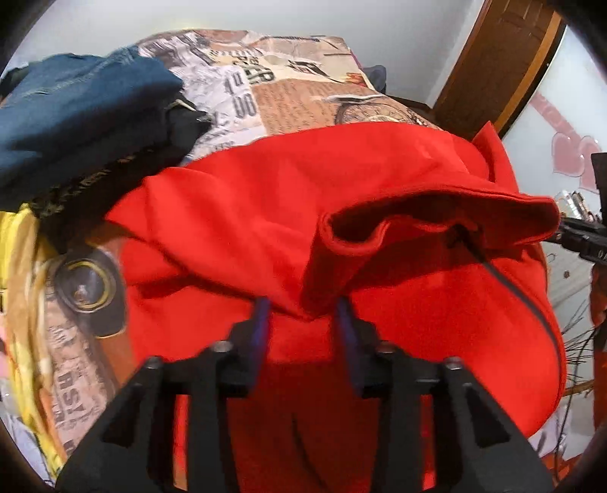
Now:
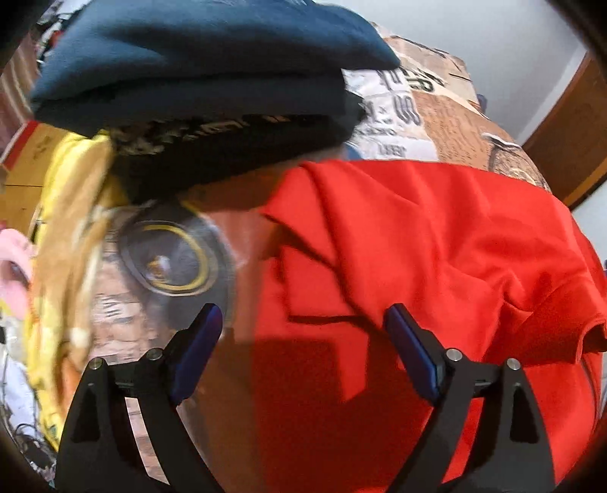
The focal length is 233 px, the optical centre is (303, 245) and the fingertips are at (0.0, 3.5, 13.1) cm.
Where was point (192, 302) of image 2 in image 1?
[103, 313]
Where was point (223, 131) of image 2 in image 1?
[95, 181]
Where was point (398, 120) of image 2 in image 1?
[234, 119]
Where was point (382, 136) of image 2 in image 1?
[215, 139]
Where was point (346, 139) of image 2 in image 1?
[187, 153]
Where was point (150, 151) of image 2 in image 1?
[56, 210]
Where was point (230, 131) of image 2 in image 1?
[100, 179]
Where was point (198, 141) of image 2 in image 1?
[82, 194]
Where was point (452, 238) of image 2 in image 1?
[261, 200]
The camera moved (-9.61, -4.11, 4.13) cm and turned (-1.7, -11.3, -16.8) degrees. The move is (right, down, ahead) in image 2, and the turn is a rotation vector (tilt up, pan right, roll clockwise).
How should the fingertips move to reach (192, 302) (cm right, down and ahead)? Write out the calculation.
Same point in image 1: (103, 313)
Lens distortion: too large to triangulate
Depth ≈ 17.4 cm
Right of the camera ≈ -9.3 cm
Down from the camera ≈ 4.8 cm
Offset = (right, down, depth) - fingertips = (-9.3, 4.8, 17.4) - (0.0, 3.5, 13.1) = (-9.3, 1.3, 4.3) cm
Would closing now pinch that exact spot? no
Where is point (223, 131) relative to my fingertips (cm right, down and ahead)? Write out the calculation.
Same point in image 1: (95, 181)
Lens distortion: too large to triangulate
Depth ≈ 17.0 cm
Right of the camera ≈ -6.7 cm
Down from the camera ≈ -9.5 cm
Offset = (right, down, depth) - fingertips = (-6.7, -9.5, 17.0) - (0.0, 3.5, 13.1) = (-6.7, -13.0, 3.9) cm
Would closing now pinch that exact spot? no
